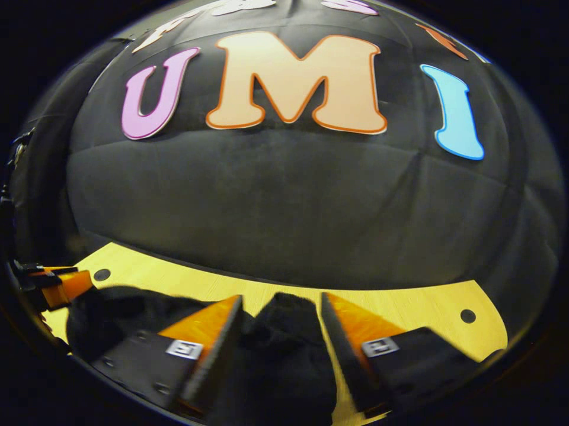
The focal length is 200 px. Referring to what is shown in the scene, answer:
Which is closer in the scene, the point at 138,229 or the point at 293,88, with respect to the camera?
the point at 293,88

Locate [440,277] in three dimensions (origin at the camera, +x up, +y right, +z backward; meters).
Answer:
(-0.169, 0.397, -0.351)

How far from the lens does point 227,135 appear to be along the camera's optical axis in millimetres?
329

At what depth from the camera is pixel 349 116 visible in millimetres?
298

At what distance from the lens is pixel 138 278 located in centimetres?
30.2

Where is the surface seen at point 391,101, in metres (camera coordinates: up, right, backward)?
(0.252, 0.206, -0.279)

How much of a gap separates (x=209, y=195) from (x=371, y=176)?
30.9cm

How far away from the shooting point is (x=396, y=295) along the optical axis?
0.973 ft

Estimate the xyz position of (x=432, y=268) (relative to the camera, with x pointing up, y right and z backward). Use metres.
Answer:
(-0.139, 0.360, -0.351)

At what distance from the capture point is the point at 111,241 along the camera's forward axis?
0.41 metres

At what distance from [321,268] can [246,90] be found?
0.43m

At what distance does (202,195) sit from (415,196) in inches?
16.58

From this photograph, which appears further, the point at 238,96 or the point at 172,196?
the point at 172,196

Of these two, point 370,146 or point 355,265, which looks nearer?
point 370,146

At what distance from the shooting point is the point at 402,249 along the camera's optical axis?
0.35 m

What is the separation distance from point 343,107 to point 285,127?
4.46 inches

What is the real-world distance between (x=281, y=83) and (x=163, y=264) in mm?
493

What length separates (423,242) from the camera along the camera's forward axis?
1.122ft

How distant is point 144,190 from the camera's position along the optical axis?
368mm

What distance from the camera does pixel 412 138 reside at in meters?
0.29

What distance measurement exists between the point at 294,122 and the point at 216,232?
285 mm
